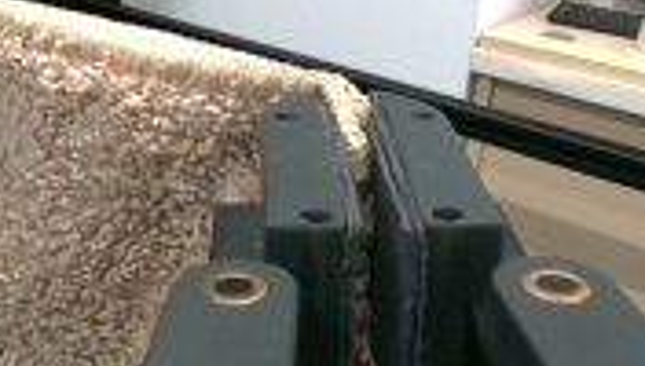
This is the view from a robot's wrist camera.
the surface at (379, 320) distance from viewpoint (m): 0.09
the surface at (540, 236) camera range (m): 1.40
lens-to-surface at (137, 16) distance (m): 1.31
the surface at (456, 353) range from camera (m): 0.09
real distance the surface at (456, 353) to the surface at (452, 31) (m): 1.27
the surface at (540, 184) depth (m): 1.38
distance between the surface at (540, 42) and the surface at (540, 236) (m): 0.34
